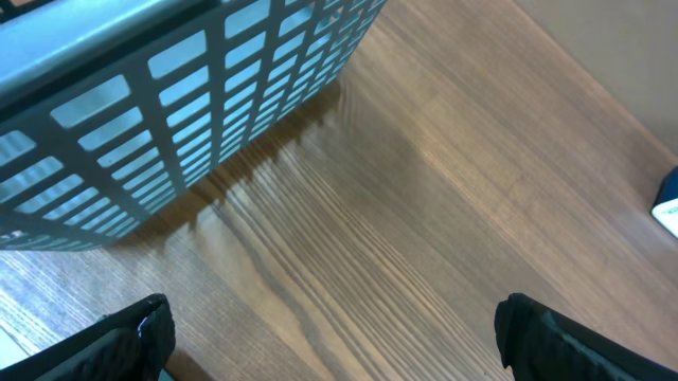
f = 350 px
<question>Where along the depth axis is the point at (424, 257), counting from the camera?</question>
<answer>Approx. 397 millimetres.</answer>
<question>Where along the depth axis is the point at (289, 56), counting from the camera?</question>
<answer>Approx. 223 millimetres.</answer>
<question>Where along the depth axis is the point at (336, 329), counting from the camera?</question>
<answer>Approx. 346 millimetres.</answer>
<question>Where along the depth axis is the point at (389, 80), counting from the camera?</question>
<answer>Approx. 464 millimetres.</answer>
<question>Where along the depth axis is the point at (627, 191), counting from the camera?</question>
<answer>Approx. 528 millimetres.</answer>
